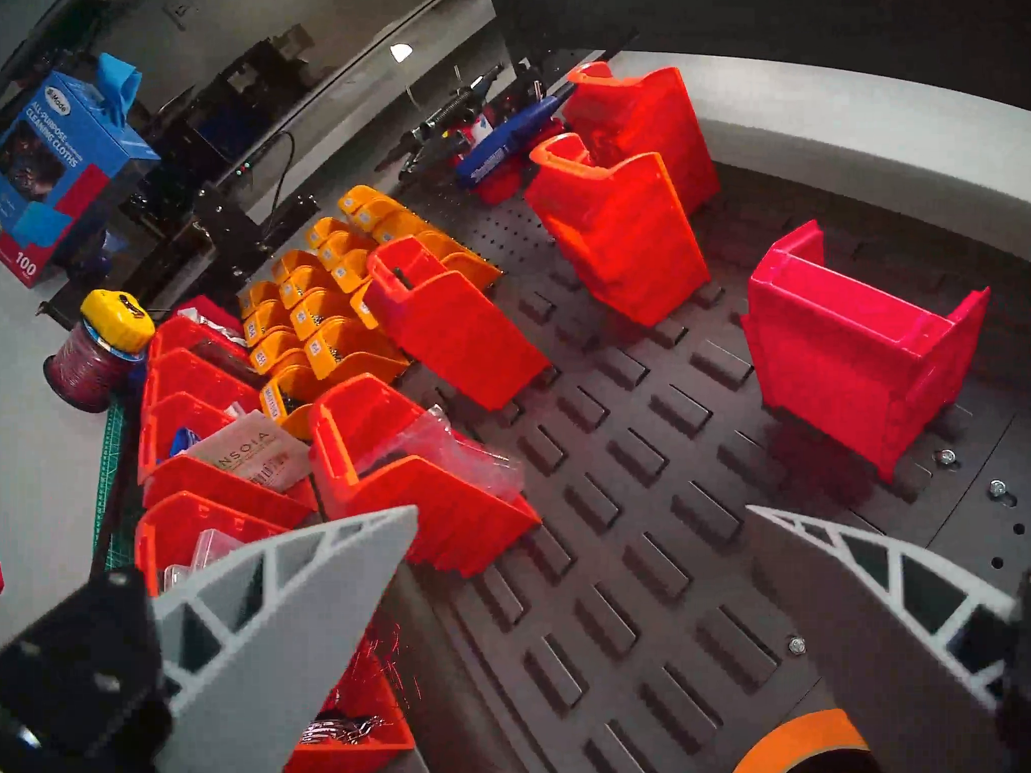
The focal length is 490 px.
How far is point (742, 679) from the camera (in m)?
0.277
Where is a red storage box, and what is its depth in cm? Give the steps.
Position in the image: (467, 527)
Edge pixels: (312, 406), (489, 563)
Span in the image = sqrt((489 - 312)^2 + (563 - 406)^2) = 237 px
Actual span ≈ 17.5 cm
Distance from the camera = focal length * actual span / span in the image = 490 * 17.5 / 237 = 36.2 cm
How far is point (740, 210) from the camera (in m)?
0.480
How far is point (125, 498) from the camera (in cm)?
44.6
